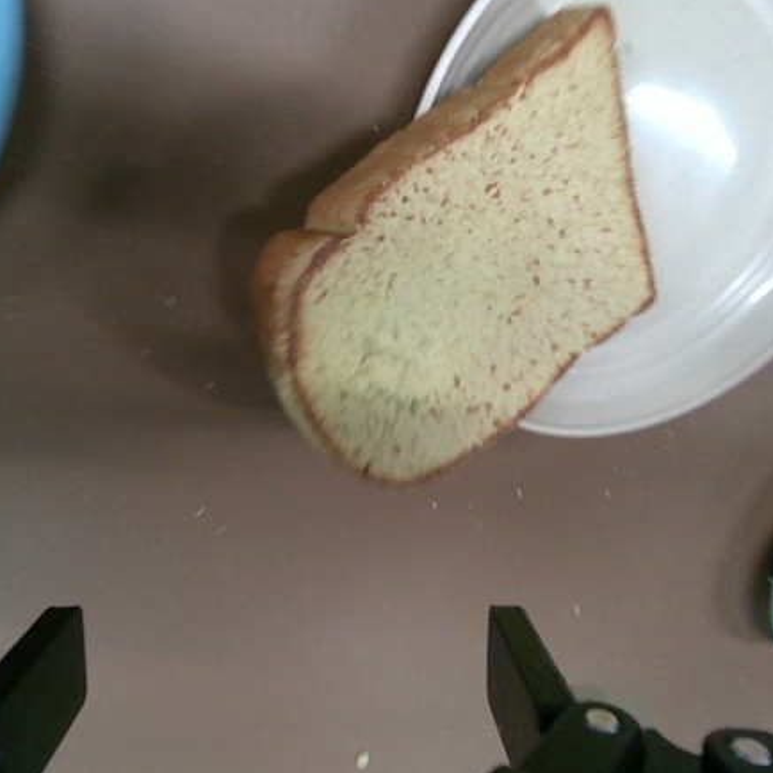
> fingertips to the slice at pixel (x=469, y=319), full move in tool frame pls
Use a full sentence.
Move the gripper 5.4 cm right, 7.0 cm up and 6.1 cm forward.
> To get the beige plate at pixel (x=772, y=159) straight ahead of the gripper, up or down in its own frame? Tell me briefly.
It's up.
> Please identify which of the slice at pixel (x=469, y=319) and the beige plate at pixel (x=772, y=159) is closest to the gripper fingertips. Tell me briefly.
That would be the slice.
